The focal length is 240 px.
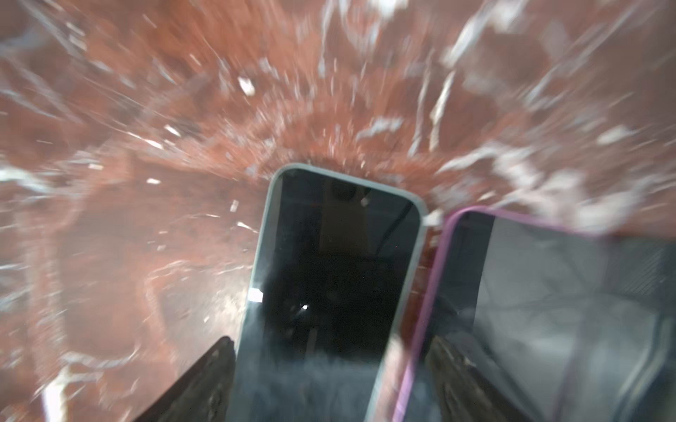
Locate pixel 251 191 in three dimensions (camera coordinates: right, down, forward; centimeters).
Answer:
(-4.0, -1.0, 12.1)

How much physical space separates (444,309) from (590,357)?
7.2cm

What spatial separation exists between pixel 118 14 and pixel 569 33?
8.47 inches

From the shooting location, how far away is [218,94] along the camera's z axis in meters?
0.118

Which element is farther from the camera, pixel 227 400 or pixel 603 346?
pixel 603 346

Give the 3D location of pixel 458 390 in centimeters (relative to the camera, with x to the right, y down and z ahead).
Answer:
(4.0, 5.2, 7.3)

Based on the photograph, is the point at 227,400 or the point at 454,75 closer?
the point at 227,400

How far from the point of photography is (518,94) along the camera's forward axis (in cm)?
11.2

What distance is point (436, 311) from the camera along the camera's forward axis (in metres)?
0.113

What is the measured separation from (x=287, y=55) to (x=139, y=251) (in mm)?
122

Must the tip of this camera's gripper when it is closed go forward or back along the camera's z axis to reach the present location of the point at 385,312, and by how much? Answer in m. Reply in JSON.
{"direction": "forward", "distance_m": 0.021}

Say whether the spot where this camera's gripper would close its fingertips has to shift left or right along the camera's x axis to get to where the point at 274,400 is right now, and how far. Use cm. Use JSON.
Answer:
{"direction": "left", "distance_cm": 2.7}

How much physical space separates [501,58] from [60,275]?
24.8cm

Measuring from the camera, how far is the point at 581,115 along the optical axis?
11.2cm

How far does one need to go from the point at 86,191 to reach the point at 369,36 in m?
0.162

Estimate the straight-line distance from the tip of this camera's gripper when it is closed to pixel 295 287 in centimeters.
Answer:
3.0

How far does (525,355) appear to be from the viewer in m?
0.112

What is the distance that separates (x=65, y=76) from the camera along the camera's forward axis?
12.1cm

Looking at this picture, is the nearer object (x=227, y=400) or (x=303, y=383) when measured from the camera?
(x=227, y=400)

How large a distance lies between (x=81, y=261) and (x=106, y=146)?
0.196ft

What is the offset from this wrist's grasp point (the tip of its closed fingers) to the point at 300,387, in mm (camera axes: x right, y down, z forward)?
(-14, 32, 26)

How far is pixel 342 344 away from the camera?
0.117 meters

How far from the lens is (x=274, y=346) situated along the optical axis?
0.390ft

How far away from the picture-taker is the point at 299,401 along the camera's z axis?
0.121 m

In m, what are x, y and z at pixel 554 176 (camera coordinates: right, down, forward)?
(0.108, -0.016, 0.114)
